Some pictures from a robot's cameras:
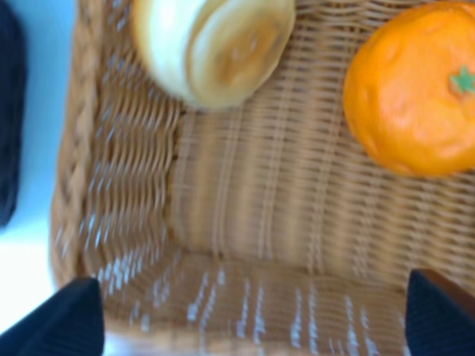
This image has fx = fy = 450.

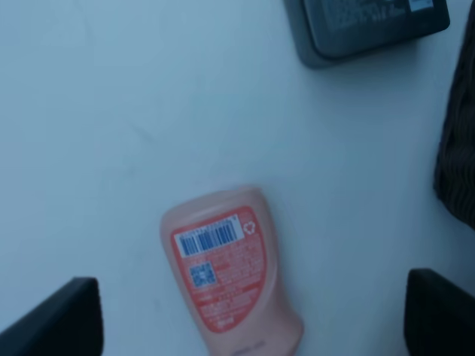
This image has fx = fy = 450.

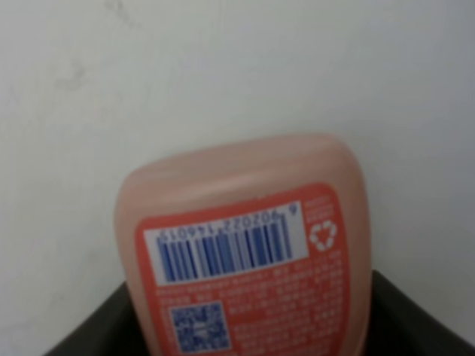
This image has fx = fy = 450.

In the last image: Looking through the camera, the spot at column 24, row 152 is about 112 mm away.
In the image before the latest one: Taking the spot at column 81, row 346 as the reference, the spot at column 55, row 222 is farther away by 127 mm.
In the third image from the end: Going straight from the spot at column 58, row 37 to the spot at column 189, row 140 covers 96 mm.
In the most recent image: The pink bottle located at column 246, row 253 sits 83 mm from the camera.
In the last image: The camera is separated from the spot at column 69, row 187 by 115 mm.
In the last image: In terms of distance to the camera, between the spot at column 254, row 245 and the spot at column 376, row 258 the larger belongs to the spot at column 376, row 258.
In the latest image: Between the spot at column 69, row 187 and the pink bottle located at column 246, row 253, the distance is 56 mm.
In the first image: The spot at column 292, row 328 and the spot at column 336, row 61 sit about 140 mm from each other.
